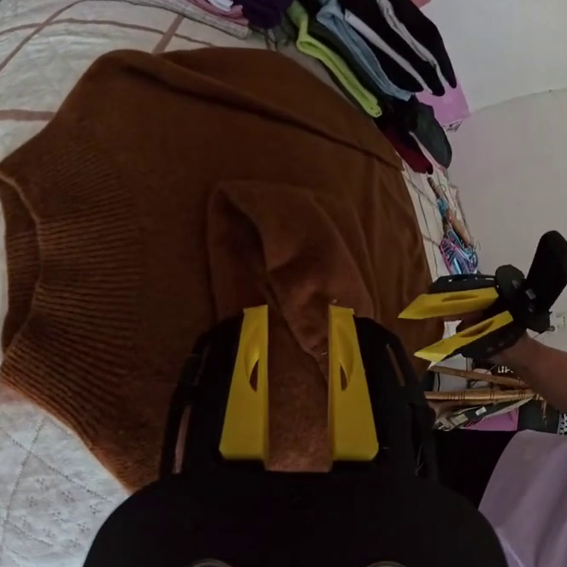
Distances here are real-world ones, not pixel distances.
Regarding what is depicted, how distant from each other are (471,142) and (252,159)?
2.549m

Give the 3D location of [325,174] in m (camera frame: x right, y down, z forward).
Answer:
(0.065, -0.174, 0.361)

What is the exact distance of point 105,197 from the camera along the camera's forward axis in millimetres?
157

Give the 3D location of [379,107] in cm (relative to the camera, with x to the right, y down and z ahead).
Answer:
(29.5, -57.2, 62.5)

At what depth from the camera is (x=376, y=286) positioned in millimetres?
384

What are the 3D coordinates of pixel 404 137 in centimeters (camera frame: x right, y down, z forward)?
(42.1, -53.2, 71.2)

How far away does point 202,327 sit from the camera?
0.183m

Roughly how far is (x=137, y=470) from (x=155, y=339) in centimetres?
9.7

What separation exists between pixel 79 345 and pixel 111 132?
184mm

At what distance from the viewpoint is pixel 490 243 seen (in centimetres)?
159.6

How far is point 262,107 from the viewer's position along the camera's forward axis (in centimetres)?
28.6

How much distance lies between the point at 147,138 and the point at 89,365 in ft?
0.662

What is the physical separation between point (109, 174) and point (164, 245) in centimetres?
8.2

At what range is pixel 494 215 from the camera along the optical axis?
60.99 inches

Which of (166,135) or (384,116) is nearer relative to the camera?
(166,135)

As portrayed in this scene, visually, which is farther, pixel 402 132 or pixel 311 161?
pixel 402 132

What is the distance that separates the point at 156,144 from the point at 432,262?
810 mm

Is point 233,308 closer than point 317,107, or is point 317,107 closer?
point 233,308

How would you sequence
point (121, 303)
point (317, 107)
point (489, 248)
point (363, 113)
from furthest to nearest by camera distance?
point (489, 248)
point (363, 113)
point (317, 107)
point (121, 303)

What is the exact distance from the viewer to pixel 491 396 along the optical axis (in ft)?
3.440

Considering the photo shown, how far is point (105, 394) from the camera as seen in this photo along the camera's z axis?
0.402 ft

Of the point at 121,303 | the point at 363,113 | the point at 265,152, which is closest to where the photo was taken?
the point at 121,303

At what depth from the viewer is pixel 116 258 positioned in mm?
156
